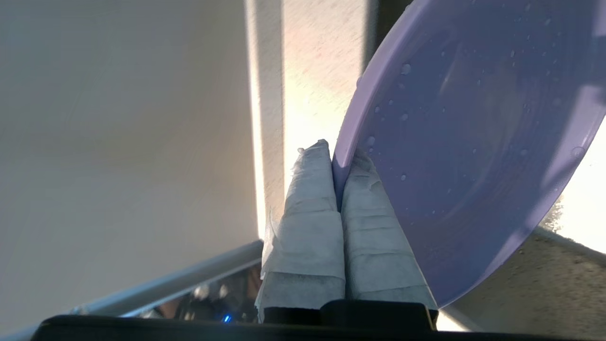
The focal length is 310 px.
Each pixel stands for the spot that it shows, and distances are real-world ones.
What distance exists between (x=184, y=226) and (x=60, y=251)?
156 millimetres

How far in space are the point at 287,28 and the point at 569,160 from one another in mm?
317

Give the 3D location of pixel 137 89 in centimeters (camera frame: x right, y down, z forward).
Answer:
(-20.8, -10.3, 37.5)

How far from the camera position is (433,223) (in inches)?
7.98

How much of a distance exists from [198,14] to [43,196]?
29.0 cm

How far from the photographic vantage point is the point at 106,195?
397 millimetres

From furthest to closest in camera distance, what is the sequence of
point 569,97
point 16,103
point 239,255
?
point 239,255
point 16,103
point 569,97

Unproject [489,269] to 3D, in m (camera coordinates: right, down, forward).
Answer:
(0.130, 0.068, 0.211)

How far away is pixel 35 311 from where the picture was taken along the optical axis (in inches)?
15.52

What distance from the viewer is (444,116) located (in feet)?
0.552

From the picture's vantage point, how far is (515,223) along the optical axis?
0.703 feet

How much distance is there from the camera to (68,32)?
1.044 ft

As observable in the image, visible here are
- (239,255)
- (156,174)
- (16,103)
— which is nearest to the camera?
(16,103)

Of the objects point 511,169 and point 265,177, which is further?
point 265,177

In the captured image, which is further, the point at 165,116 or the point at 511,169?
the point at 165,116

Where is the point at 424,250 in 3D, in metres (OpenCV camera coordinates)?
(0.079, 0.051, 0.197)

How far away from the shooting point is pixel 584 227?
36.6 cm

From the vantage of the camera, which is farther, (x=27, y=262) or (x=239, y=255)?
(x=239, y=255)

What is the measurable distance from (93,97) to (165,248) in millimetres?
243

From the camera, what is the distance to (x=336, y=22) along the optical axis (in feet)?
1.039

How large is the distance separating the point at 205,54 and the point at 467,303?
442 millimetres

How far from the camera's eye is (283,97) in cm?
42.0

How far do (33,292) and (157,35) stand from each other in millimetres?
362
